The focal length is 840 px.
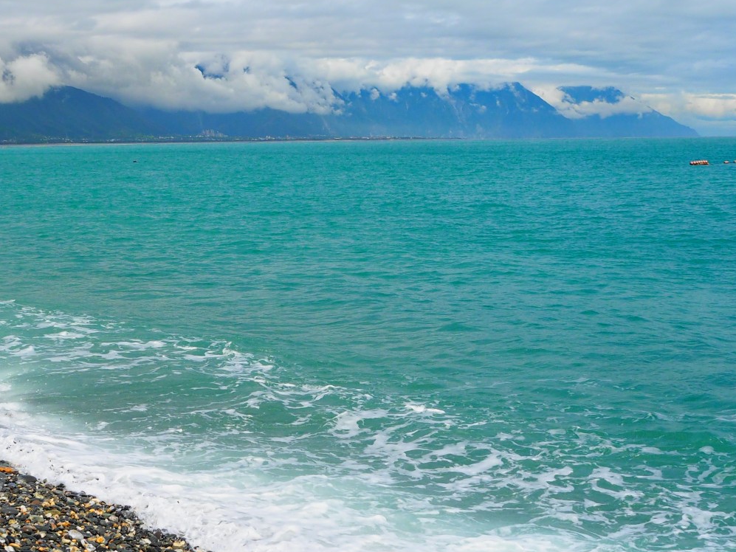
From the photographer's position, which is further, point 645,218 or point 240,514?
point 645,218

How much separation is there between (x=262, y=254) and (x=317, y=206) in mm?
35375

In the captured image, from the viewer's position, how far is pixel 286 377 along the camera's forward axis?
21.2m

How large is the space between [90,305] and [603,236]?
3513 centimetres

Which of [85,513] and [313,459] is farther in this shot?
[313,459]

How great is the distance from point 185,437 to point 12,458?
350 cm

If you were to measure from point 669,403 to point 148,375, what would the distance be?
12.4 meters

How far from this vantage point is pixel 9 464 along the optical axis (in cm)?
1372

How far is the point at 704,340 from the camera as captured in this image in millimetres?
26430

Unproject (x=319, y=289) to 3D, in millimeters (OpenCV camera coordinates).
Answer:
(-2031, 563, 33891)

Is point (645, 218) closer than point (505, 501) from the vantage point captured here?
No

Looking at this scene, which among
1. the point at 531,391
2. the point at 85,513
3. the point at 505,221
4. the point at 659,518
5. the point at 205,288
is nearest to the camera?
the point at 85,513

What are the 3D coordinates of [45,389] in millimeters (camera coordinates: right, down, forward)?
(-7539, 2651, 19051)

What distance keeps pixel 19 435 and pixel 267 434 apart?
15.9 feet

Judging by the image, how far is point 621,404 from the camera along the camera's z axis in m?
20.0

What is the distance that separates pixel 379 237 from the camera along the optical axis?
174 feet

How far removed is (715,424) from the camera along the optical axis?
18854 mm

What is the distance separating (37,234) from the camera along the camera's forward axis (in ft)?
171

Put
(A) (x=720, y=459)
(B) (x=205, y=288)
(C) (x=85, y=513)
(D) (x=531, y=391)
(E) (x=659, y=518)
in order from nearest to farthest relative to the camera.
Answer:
(C) (x=85, y=513), (E) (x=659, y=518), (A) (x=720, y=459), (D) (x=531, y=391), (B) (x=205, y=288)

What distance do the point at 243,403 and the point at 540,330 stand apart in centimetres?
1186

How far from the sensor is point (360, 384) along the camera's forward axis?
20907mm

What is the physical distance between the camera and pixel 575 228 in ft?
193

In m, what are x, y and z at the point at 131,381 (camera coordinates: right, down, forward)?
(-5.77, 2.58, 20.04)
